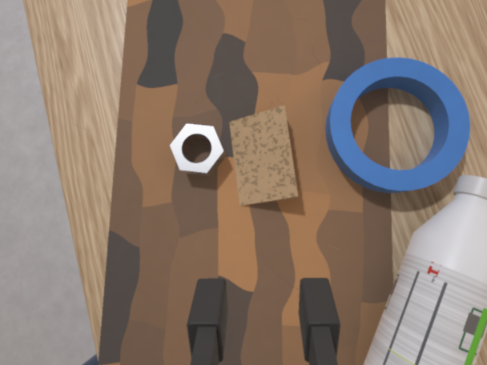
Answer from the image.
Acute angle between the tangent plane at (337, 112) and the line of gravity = 90 degrees
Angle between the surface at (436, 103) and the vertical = 0 degrees
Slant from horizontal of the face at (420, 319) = 38 degrees
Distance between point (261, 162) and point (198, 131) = 2.3 inches
